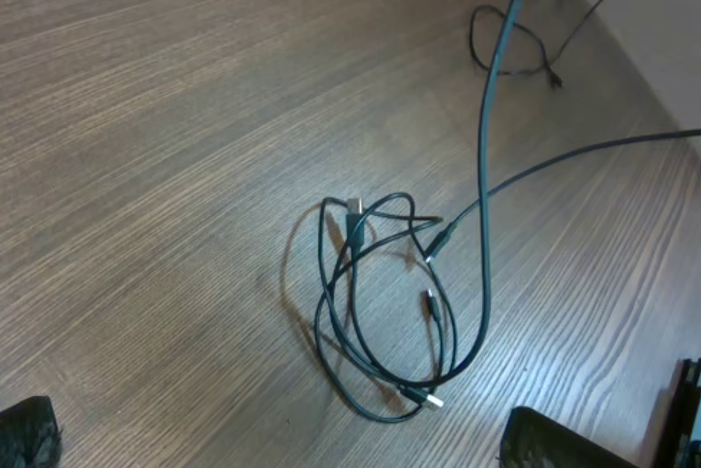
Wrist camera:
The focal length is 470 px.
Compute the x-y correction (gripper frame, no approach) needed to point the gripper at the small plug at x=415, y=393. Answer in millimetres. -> The gripper should go 102mm to the right and 184mm down.
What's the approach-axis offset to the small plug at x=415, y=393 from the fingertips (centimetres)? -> 21.3cm more.
